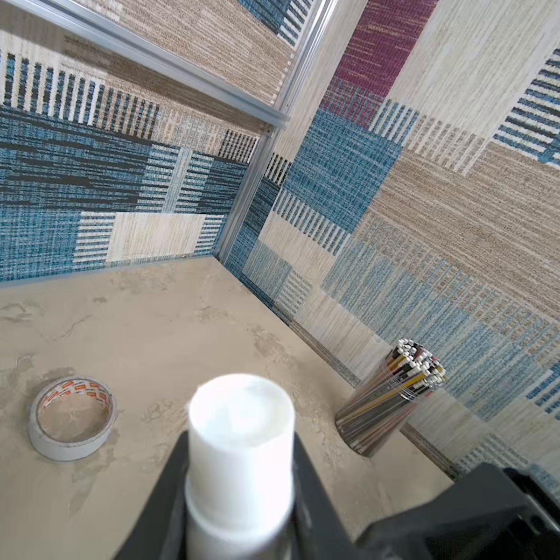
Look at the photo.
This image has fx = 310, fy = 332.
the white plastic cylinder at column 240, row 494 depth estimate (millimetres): 61
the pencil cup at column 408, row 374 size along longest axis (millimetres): 201
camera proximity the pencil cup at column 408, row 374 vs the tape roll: tape roll
